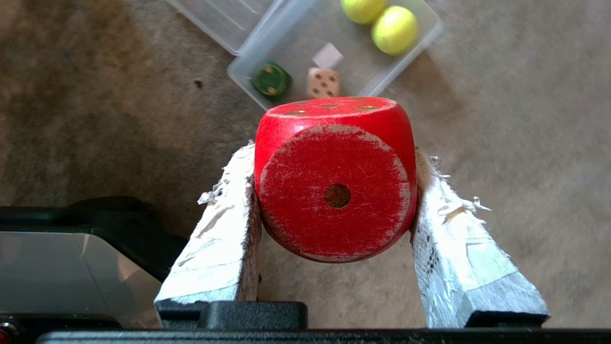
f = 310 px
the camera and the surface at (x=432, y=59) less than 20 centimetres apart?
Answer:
no
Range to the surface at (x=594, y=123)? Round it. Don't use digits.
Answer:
fifty-three centimetres
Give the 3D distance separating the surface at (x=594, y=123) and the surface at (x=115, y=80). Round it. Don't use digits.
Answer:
eighty-three centimetres
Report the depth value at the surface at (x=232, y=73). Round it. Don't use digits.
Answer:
fifty centimetres
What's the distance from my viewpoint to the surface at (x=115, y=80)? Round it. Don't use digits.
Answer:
fifty-two centimetres
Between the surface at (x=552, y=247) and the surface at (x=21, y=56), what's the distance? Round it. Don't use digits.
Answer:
one hundred centimetres
